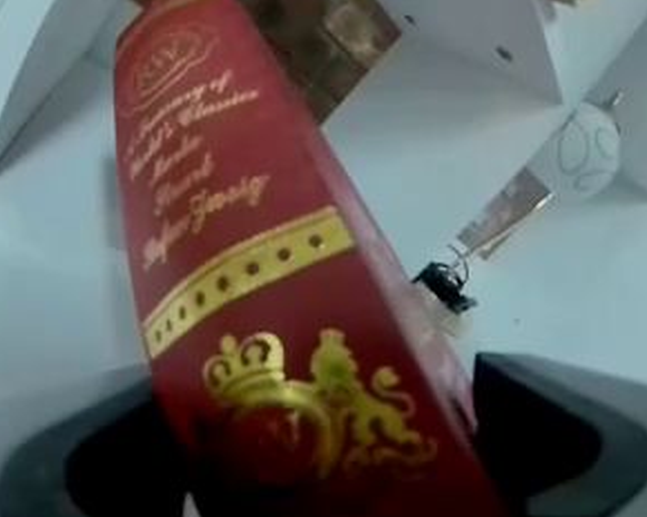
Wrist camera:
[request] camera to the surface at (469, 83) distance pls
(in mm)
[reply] The surface at (469, 83) sits about 254 millimeters away.
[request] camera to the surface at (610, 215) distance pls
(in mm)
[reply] The surface at (610, 215) sits about 678 millimeters away.
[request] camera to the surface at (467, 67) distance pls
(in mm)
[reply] The surface at (467, 67) sits about 259 millimeters away.
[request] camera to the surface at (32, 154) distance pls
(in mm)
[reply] The surface at (32, 154) sits about 137 millimeters away.
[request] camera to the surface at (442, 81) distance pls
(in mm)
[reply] The surface at (442, 81) sits about 274 millimeters away.
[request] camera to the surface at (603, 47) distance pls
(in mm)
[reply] The surface at (603, 47) sits about 175 millimeters away.
